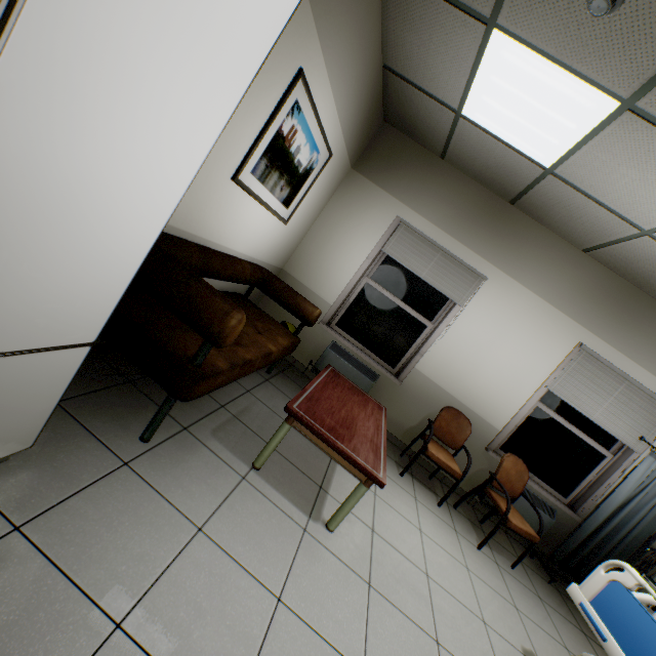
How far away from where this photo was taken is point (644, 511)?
3635mm

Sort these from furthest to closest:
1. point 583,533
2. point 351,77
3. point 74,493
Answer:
point 583,533 > point 351,77 > point 74,493

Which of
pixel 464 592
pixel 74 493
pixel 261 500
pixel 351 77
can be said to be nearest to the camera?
pixel 74 493

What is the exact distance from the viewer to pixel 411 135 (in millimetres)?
4062

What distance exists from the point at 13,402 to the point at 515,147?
154 inches

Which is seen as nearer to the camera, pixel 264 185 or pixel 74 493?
pixel 74 493

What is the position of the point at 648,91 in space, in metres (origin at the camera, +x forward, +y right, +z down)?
(1.92, 1.87, -1.38)

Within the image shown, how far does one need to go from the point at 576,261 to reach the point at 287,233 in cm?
347

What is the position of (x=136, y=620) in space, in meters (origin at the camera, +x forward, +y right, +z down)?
(1.16, -0.68, 1.04)

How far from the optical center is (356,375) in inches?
171

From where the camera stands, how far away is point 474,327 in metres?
4.16

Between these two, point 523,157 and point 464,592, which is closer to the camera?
point 464,592

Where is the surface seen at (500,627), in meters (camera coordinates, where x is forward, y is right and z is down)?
(2.45, 1.29, 2.24)

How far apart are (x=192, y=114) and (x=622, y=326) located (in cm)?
489

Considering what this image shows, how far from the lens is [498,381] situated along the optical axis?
13.6ft

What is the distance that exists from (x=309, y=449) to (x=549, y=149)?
331 centimetres

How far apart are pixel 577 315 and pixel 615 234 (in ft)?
3.55

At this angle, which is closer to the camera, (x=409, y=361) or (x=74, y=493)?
(x=74, y=493)

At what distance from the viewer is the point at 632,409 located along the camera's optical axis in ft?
12.7

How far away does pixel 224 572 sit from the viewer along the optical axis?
1.51 metres

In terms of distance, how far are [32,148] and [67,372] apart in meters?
0.84

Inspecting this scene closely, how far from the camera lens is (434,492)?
3.87m

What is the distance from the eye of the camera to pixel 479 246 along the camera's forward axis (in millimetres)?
4102
